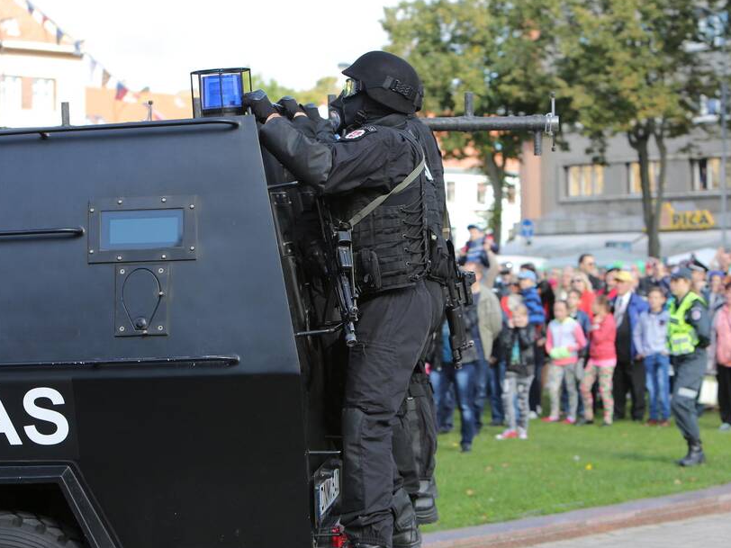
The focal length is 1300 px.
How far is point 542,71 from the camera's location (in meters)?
36.0

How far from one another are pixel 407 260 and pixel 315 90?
57.8 m

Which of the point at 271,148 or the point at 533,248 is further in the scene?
the point at 533,248

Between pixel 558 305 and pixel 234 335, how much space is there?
39.8 feet

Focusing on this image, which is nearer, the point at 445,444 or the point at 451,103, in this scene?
the point at 445,444

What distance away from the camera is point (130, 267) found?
4.80 metres

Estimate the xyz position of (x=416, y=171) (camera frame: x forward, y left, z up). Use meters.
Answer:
(5.31, -0.21, 0.42)

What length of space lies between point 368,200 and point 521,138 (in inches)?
1169

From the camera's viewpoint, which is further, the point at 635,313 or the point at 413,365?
the point at 635,313

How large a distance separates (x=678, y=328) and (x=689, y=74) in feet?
83.5

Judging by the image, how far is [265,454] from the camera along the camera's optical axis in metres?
4.73

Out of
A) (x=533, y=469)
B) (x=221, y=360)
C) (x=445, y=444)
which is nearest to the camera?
(x=221, y=360)

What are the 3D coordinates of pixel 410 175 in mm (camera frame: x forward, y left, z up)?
(5279, -185, 398)

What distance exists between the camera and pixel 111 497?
15.8 ft

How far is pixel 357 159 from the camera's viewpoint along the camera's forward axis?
5052mm

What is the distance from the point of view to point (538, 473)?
38.6ft

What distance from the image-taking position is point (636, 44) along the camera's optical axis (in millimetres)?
35326

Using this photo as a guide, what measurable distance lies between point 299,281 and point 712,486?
672 cm

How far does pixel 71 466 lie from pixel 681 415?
8306 mm

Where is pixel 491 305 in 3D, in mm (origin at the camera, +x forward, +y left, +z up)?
(14723, -1435, -357)

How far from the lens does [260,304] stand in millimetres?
4713

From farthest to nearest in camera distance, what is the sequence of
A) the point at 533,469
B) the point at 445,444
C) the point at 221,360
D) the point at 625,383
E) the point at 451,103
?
the point at 451,103 > the point at 625,383 > the point at 445,444 > the point at 533,469 > the point at 221,360

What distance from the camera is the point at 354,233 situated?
5245mm
